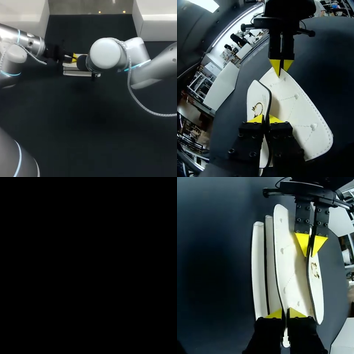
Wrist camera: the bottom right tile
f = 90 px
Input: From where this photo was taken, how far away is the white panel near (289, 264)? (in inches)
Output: about 4.7 inches
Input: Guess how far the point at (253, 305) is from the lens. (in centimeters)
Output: about 13.4 centimeters
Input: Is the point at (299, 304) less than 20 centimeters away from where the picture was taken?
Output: yes
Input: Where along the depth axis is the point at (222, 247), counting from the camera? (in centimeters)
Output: about 13.0 centimeters
